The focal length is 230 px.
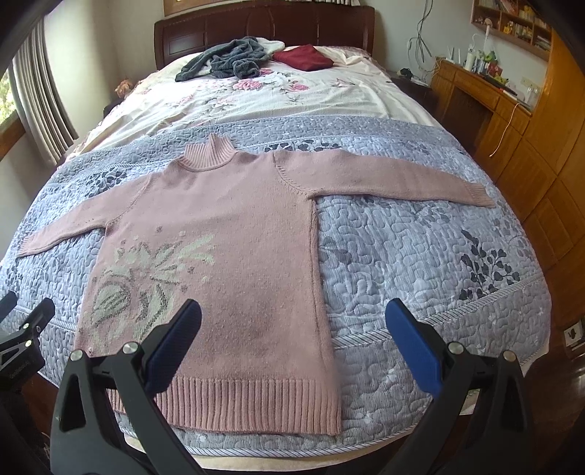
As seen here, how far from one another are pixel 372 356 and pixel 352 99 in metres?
0.86

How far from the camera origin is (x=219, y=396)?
0.22 meters

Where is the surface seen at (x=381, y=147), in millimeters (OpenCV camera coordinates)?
(221, -234, 501)

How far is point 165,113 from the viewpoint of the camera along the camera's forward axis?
715 mm

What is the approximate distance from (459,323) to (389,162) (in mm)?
372

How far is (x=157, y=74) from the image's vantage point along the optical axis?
1039 millimetres

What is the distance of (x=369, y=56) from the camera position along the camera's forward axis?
1.11 m

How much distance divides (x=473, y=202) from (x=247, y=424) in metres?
0.61

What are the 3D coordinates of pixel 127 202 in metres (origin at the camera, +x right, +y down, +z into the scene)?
(-0.395, -0.088, 0.423)

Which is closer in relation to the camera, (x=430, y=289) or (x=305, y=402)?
(x=305, y=402)

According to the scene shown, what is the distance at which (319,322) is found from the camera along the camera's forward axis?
0.891 feet

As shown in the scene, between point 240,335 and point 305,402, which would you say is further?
point 240,335

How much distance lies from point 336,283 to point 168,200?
15.04 inches

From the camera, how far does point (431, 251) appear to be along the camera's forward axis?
0.33 meters

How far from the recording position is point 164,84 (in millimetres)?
970

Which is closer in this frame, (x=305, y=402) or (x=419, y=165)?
(x=305, y=402)

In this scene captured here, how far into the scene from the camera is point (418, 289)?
0.968 feet
